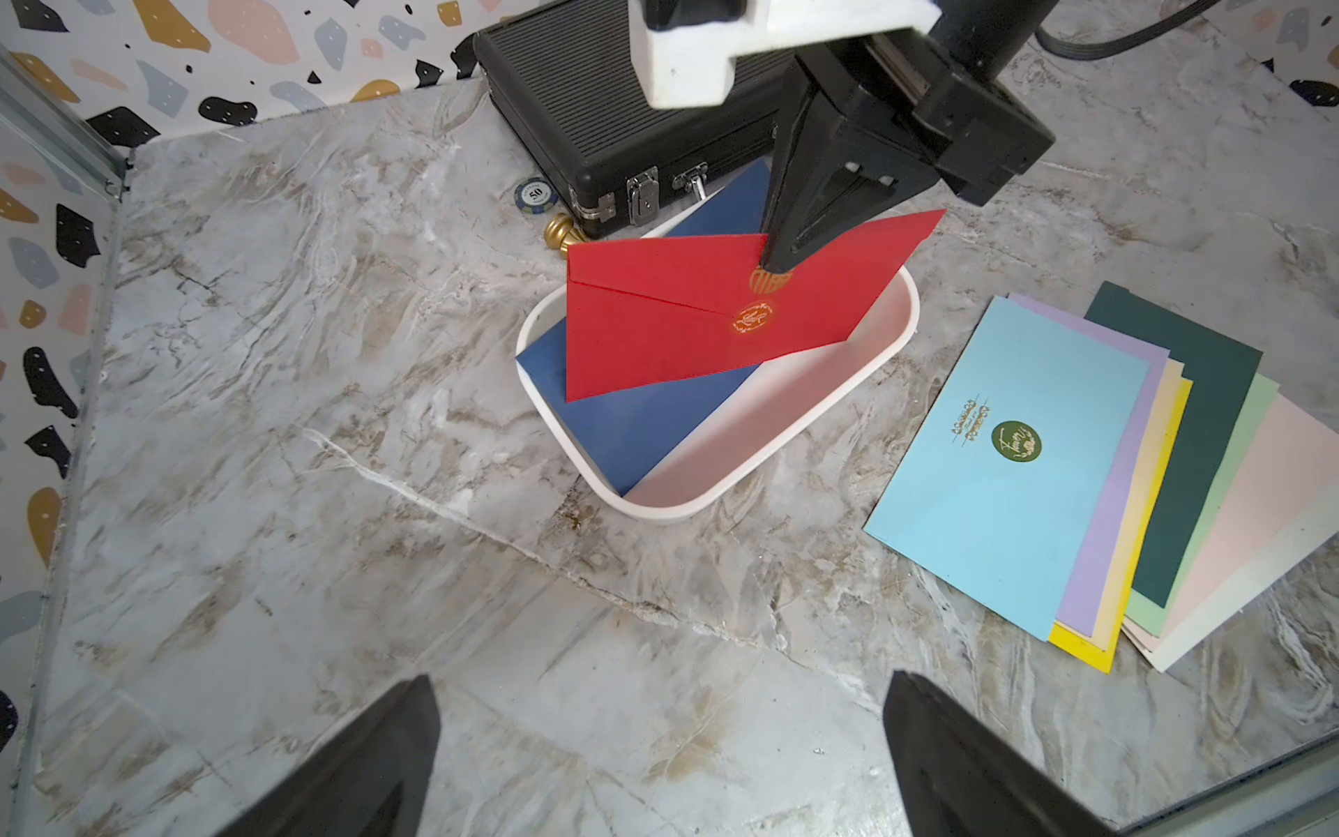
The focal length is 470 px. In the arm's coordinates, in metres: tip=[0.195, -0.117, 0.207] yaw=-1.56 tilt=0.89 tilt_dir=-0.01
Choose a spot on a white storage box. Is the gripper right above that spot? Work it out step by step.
White storage box: at (729, 436)
Spot straight below the gripper: (653, 674)
Offset right in the picture ≈ 0.053 m
Offset up in the picture ≈ 0.140 m
Picture right, in the arm's axes = (cos(yaw), sin(yaw)) = (cos(-1.56), sin(-1.56)) = (0.011, -1.000)
Picture up, in the arm's axes = (-sin(yaw), cos(yaw)) = (1.000, 0.011)
Move = offset right * picture right + offset up * picture up = 0.053 * (0.011, -1.000) + 0.140 * (1.000, 0.011) = (0.141, -0.051) m
Target = tip + move = (0.195, -0.117) + (0.141, -0.051) = (0.336, -0.168) m
Distance to move = sqrt(0.141^2 + (-0.051)^2) = 0.150 m
Lined up (within 0.02 m)? 0.150 >= 0.02, so no
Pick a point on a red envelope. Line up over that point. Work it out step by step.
Red envelope: at (688, 326)
Spot straight below the gripper: (653, 674)
Offset right in the picture ≈ 0.018 m
Offset up in the picture ≈ 0.162 m
Picture right, in the arm's axes = (cos(yaw), sin(yaw)) = (cos(-1.56), sin(-1.56)) = (0.011, -1.000)
Picture up, in the arm's axes = (-sin(yaw), cos(yaw)) = (1.000, 0.011)
Move = offset right * picture right + offset up * picture up = 0.018 * (0.011, -1.000) + 0.162 * (1.000, 0.011) = (0.162, -0.016) m
Target = tip + move = (0.195, -0.117) + (0.162, -0.016) = (0.357, -0.133) m
Distance to move = sqrt(0.162^2 + (-0.016)^2) = 0.163 m
Lined up before moving (within 0.02 m)? 0.163 >= 0.02, so no
